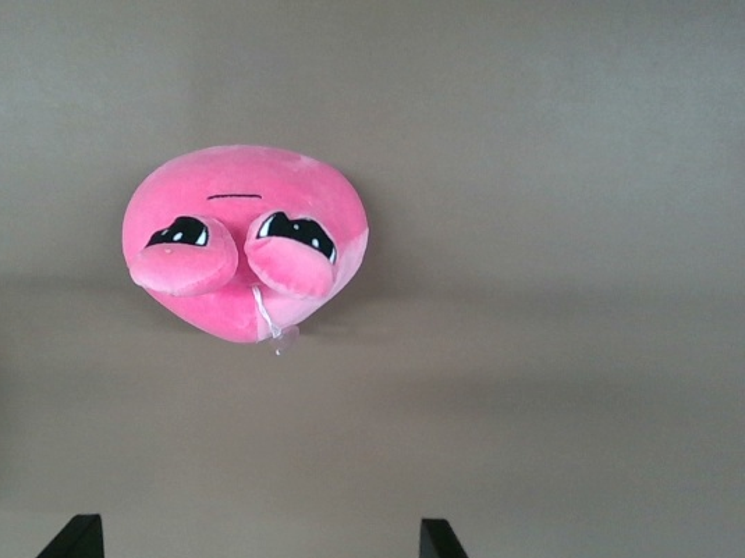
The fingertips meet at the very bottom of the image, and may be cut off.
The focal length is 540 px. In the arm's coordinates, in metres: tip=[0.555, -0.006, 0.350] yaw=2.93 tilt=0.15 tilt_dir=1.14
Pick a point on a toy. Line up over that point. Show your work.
Toy: pixel (245, 235)
Spot straight below the gripper: (299, 301)
Offset right in the image ≈ -0.029 m
Offset up in the image ≈ 0.074 m
Image right, in the arm's axes = (cos(yaw), sin(yaw)) = (cos(2.93), sin(2.93)) = (-0.978, 0.210)
Image up, in the arm's axes = (-sin(yaw), cos(yaw)) = (-0.210, -0.978)
Move = offset right × image right + offset up × image up = -0.029 × (-0.978, 0.210) + 0.074 × (-0.210, -0.978) = (0.013, -0.078) m
New position = tip + move = (0.555, -0.006) + (0.013, -0.078) = (0.568, -0.084) m
Distance to move = √(0.013² + (-0.078)²) = 0.079 m
Already lined up (within 0.02 m)? 0.079 ≥ 0.02, so no
